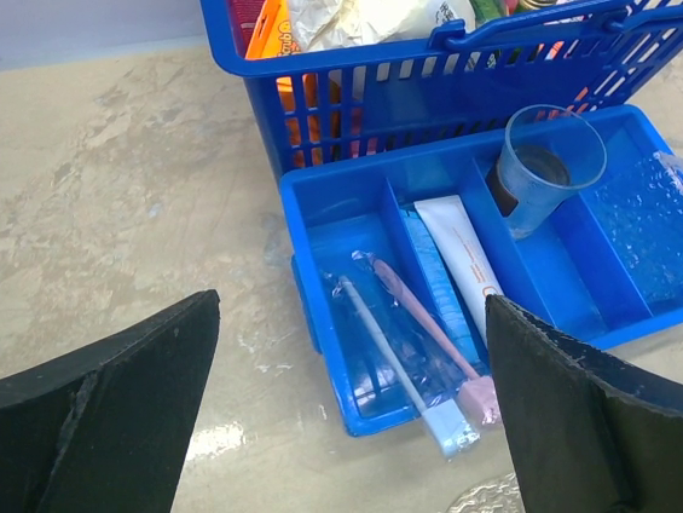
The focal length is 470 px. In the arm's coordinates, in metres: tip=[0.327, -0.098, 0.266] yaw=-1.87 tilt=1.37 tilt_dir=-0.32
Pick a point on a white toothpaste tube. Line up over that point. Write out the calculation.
White toothpaste tube: at (445, 217)
Where the gripper would land: (337, 400)
Error right in the image: about 0.096 m
Error up in the image: about 0.174 m
Image right, in the arm's axes = (cos(yaw), sin(yaw)) = (cos(-1.87), sin(-1.87)) = (-0.295, -0.956)
Image up, in the arm's axes = (-sin(yaw), cos(yaw)) = (0.956, -0.295)
Move = error right * image right + error up * image up = 0.096 * (-0.295, -0.956) + 0.174 * (0.956, -0.295) = (0.138, -0.143) m
Target = tip + move = (0.327, -0.098) + (0.138, -0.143) = (0.465, -0.241) m
Distance to move = sqrt(0.138^2 + (-0.143)^2) = 0.199 m
Lined up before the move (within 0.02 m)? 0.199 >= 0.02, so no
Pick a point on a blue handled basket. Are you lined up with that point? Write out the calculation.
Blue handled basket: at (434, 88)
Where the gripper would land: (337, 400)
Error right in the image: about 0.062 m
Error up in the image: about 0.204 m
Image right, in the arm's axes = (cos(yaw), sin(yaw)) = (cos(-1.87), sin(-1.87)) = (-0.295, -0.956)
Image up, in the arm's axes = (-sin(yaw), cos(yaw)) = (0.956, -0.295)
Move = error right * image right + error up * image up = 0.062 * (-0.295, -0.956) + 0.204 * (0.956, -0.295) = (0.177, -0.119) m
Target = tip + move = (0.327, -0.098) + (0.177, -0.119) = (0.504, -0.217) m
Distance to move = sqrt(0.177^2 + (-0.119)^2) = 0.213 m
Lined up (within 0.02 m)? 0.213 >= 0.02, so no
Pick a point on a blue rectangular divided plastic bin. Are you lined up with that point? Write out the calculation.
Blue rectangular divided plastic bin: at (566, 271)
Where the gripper would land: (337, 400)
Error right in the image: about 0.213 m
Error up in the image: about 0.131 m
Image right, in the arm's axes = (cos(yaw), sin(yaw)) = (cos(-1.87), sin(-1.87)) = (-0.295, -0.956)
Image up, in the arm's axes = (-sin(yaw), cos(yaw)) = (0.956, -0.295)
Move = error right * image right + error up * image up = 0.213 * (-0.295, -0.956) + 0.131 * (0.956, -0.295) = (0.062, -0.242) m
Target = tip + move = (0.327, -0.098) + (0.062, -0.242) = (0.389, -0.340) m
Distance to move = sqrt(0.062^2 + (-0.242)^2) = 0.250 m
Lined up (within 0.02 m)? 0.250 >= 0.02, so no
